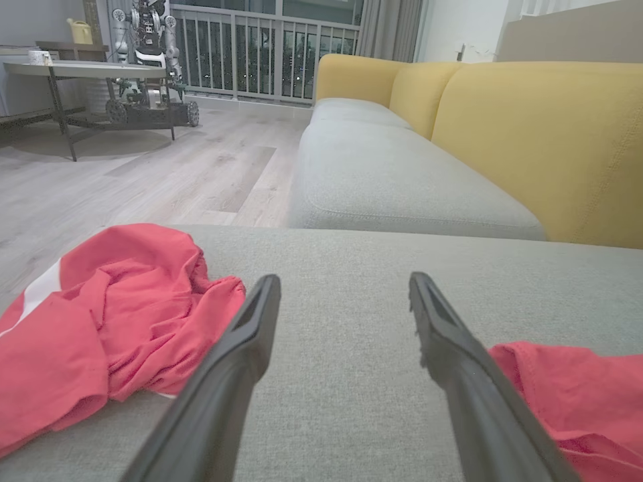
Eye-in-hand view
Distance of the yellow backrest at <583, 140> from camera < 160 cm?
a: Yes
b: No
a: Yes
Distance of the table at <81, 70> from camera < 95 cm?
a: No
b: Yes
a: No
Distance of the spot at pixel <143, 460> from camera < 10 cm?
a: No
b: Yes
b: Yes
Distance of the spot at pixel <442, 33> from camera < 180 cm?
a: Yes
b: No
b: No
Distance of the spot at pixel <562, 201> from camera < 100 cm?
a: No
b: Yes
b: Yes
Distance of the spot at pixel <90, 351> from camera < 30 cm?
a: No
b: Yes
b: Yes
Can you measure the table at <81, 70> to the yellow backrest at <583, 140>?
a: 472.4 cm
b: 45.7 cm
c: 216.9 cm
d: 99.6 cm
c: 216.9 cm
